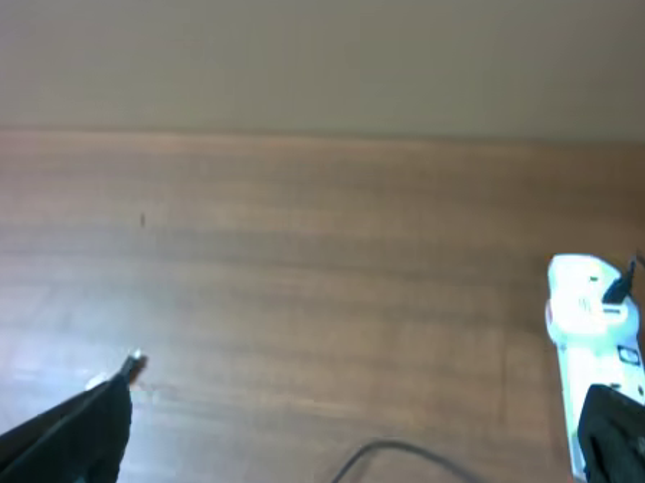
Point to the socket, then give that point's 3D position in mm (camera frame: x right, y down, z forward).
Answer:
(596, 354), at (234, 97, 383)

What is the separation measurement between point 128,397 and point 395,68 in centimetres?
54.0

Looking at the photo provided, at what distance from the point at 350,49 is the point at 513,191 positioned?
261mm

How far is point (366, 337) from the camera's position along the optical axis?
1.478 ft

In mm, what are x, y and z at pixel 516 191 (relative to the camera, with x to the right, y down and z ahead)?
(234, -60, 548)

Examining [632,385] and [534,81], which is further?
[534,81]

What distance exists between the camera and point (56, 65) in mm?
650

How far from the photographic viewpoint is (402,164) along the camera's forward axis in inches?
23.64

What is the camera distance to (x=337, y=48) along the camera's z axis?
556mm

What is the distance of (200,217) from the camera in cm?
58.1

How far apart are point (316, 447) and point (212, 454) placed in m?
0.087

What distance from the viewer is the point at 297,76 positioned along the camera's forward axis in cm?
59.8

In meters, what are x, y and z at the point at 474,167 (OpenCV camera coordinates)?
(0.195, -0.095, 0.584)

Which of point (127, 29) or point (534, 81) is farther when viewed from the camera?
point (127, 29)

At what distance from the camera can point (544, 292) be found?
0.458 metres

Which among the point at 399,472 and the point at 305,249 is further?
the point at 305,249

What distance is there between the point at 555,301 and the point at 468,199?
0.190 meters

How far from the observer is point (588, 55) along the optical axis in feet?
1.662
